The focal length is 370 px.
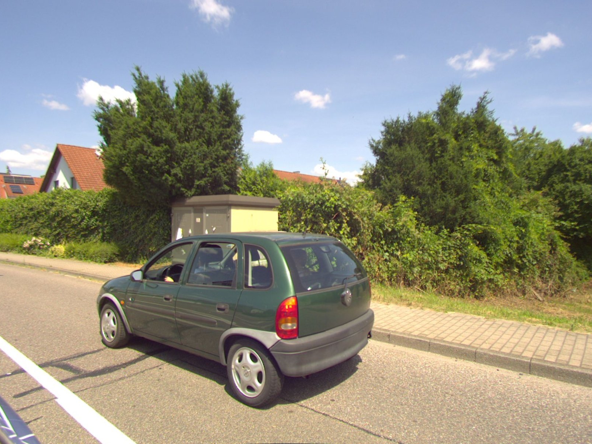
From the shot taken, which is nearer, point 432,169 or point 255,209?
point 255,209

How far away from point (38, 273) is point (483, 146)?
16.8m

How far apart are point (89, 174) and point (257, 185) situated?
71.1 feet

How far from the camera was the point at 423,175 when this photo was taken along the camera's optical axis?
546 inches

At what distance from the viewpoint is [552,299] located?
46.4 feet

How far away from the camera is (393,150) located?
14581mm

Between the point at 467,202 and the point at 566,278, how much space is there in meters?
6.36

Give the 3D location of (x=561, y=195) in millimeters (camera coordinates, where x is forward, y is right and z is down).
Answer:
(19166, 13582, -1316)

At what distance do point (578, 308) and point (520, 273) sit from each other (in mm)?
1947

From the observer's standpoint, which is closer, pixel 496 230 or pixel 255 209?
pixel 255 209

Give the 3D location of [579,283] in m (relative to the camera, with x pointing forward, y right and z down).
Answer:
(18.14, 13.71, 2.90)

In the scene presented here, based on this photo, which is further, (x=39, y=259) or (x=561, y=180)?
(x=561, y=180)

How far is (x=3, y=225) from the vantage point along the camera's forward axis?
22.7 m

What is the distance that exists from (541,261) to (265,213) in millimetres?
10764

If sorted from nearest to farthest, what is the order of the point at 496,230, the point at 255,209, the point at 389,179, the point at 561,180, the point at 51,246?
the point at 255,209
the point at 496,230
the point at 389,179
the point at 51,246
the point at 561,180

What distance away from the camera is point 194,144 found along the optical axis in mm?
11411

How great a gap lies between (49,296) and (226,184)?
21.5 ft

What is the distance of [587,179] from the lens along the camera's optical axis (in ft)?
61.2

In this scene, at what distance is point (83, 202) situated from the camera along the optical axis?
15452 millimetres

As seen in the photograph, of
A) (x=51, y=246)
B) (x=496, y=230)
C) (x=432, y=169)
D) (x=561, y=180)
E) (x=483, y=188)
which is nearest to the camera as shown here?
(x=496, y=230)

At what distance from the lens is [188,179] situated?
11.8m

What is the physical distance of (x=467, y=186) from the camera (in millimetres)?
12692

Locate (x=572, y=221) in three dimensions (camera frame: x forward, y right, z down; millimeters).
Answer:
(19082, 14107, -21)
